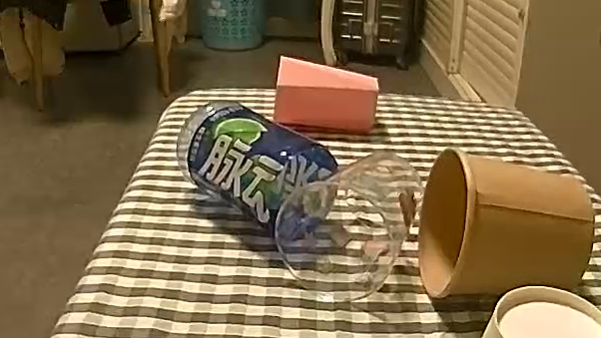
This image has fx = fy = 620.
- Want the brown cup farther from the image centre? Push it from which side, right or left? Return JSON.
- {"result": "left"}
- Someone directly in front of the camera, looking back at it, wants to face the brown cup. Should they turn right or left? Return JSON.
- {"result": "left"}
